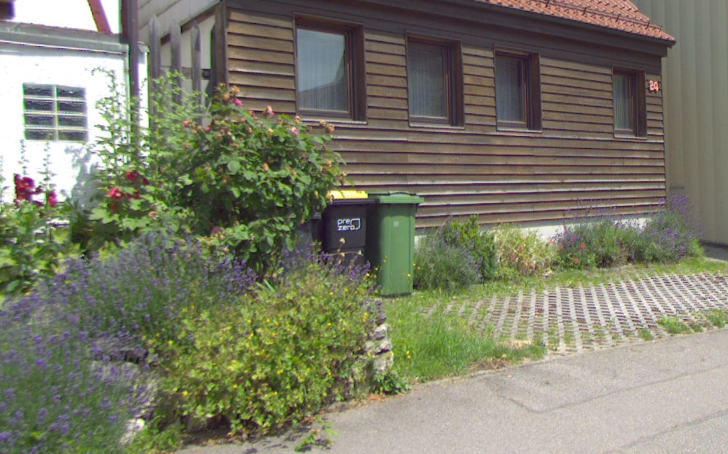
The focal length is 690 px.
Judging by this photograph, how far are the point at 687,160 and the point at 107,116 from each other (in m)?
10.5

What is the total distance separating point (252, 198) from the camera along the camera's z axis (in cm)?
454

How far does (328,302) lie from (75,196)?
7.90 feet

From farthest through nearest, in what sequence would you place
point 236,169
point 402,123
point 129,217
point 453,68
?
point 453,68
point 402,123
point 129,217
point 236,169

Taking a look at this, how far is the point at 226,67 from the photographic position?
23.2 ft

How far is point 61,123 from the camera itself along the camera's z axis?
6549mm

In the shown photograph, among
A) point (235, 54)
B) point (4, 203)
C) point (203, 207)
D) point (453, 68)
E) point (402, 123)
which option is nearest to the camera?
point (203, 207)

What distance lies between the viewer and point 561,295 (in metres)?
7.74

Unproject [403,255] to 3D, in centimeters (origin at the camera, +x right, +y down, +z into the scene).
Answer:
(43, 29, 738)

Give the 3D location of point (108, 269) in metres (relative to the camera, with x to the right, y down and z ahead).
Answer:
(-1.35, 0.21, 3.98)

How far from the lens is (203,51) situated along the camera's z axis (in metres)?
7.70

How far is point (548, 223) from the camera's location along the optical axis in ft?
31.5

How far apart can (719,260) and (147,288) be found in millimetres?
9576

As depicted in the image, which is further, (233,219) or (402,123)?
(402,123)

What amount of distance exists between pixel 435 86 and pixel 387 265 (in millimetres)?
2849

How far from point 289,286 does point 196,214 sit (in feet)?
3.65

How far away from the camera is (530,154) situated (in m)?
9.34

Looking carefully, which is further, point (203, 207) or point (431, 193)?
point (431, 193)

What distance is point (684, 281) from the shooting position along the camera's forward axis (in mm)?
8882

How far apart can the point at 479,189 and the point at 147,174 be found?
15.1 feet

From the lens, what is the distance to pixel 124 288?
3849mm

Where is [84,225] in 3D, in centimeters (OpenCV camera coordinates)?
(-232, -2, 629)

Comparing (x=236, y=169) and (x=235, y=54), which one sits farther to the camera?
(x=235, y=54)
